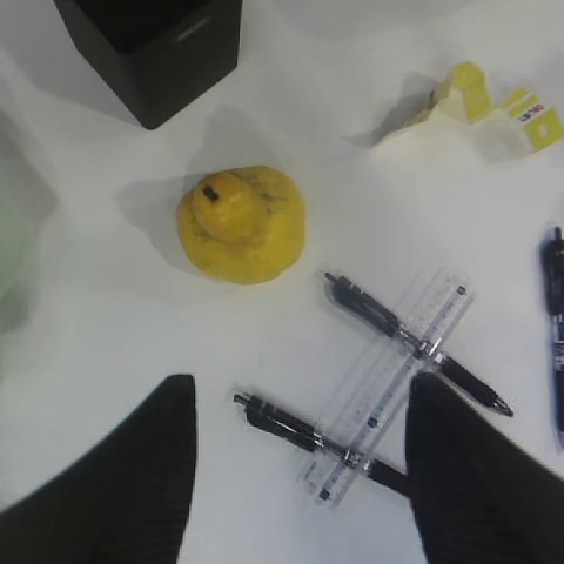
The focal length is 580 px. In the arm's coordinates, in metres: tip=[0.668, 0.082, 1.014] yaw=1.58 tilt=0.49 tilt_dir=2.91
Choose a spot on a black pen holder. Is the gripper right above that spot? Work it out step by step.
Black pen holder: at (159, 52)
Spot straight below the gripper: (247, 356)
Gap right in the image ≈ -0.049 m
Gap up in the image ≈ 0.148 m
Image right, in the arm's axes = (cos(yaw), sin(yaw)) = (cos(1.58), sin(1.58)) = (-0.009, 1.000)
Image up, in the arm's axes = (-sin(yaw), cos(yaw)) = (-1.000, -0.009)
Move = gap right * image right + gap up * image up = -0.049 * (-0.009, 1.000) + 0.148 * (-1.000, -0.009) = (-0.148, -0.050) m
Goal = tip + move = (0.668, 0.082) + (-0.148, -0.050) = (0.520, 0.032) m
Length of the move = sqrt((-0.148)^2 + (-0.050)^2) = 0.156 m
Lined up (within 0.02 m)? 0.156 >= 0.02, so no
